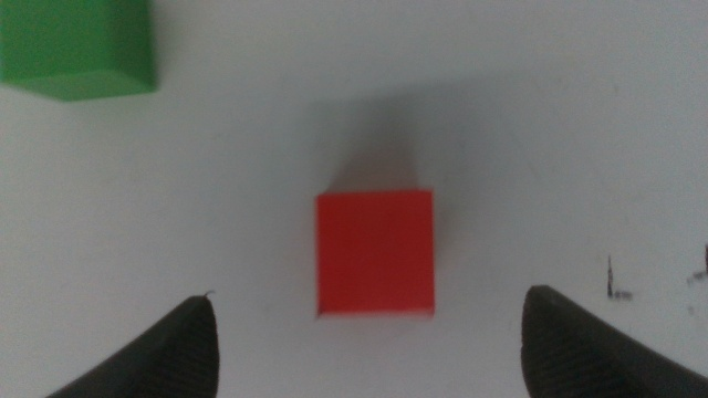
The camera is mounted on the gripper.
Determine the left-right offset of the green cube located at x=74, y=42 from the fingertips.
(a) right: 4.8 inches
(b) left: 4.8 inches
(b) left: 4.8 inches
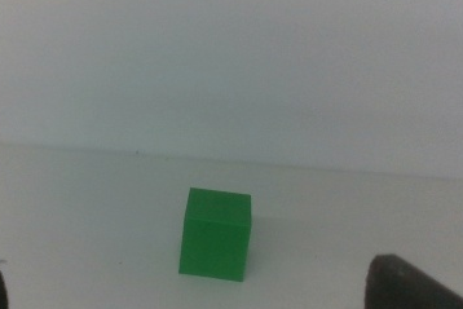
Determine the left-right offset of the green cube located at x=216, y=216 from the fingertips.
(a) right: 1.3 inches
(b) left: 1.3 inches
(a) right: 1.3 inches
